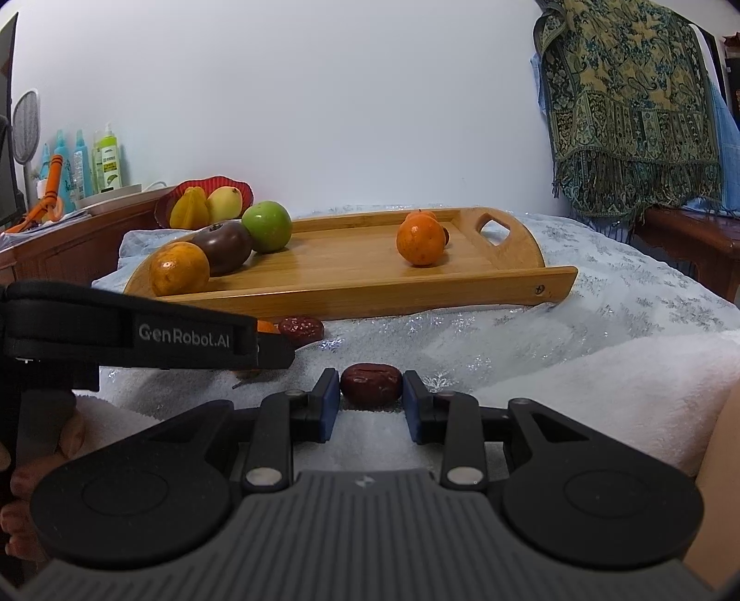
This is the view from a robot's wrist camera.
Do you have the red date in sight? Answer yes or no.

Yes.

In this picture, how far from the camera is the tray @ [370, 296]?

22.1 centimeters.

